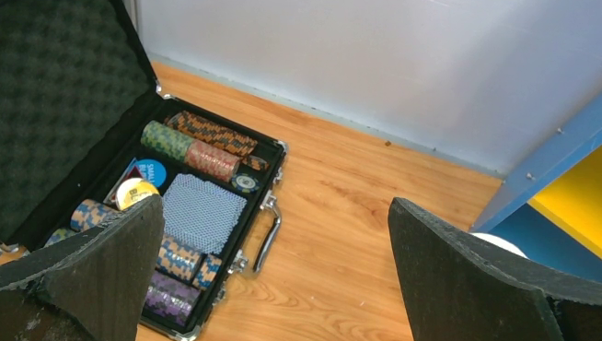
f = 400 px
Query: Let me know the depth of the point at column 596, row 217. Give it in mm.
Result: It's roughly 494 millimeters from the lens.
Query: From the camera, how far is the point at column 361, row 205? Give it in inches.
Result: 23.6 inches, roughly.
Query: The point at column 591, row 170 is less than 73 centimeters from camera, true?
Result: Yep
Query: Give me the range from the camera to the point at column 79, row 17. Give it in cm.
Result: About 44.8 centimeters from the camera.
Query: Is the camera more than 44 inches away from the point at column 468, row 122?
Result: Nope
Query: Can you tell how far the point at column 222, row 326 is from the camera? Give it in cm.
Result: Approximately 45.2 centimeters.
